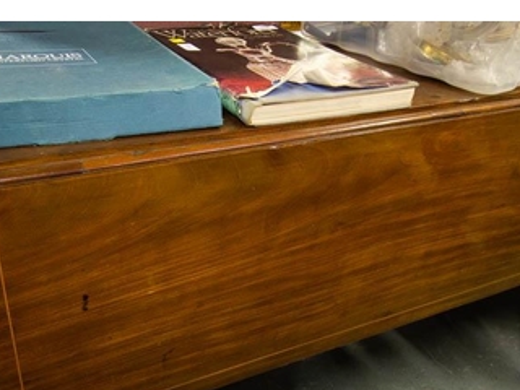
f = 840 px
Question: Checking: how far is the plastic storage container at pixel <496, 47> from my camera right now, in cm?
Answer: 104.7 centimeters

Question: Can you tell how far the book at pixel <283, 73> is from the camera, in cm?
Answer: 92.2 centimeters

